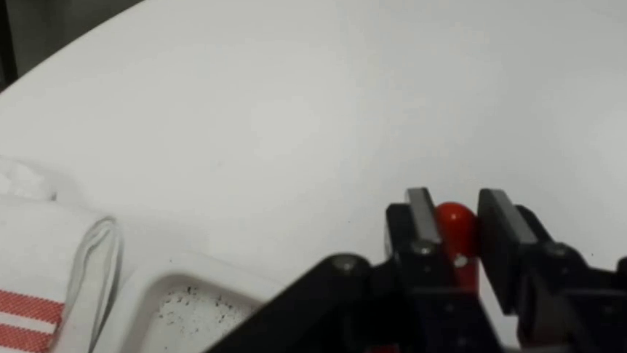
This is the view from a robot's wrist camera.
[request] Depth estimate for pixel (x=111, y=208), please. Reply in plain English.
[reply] From the viewpoint of this photo, pixel (x=111, y=208) is 335 mm away.
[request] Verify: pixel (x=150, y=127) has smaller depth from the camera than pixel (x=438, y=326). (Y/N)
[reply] N
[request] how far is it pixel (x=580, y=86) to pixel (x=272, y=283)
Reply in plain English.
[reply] In the real scene, pixel (x=580, y=86) and pixel (x=272, y=283) are separated by 228 mm, point to point.
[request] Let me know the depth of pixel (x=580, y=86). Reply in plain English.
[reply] From where the picture was taken, pixel (x=580, y=86) is about 330 mm away.
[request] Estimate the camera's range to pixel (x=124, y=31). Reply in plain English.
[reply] The camera sees pixel (x=124, y=31) at a depth of 368 mm.
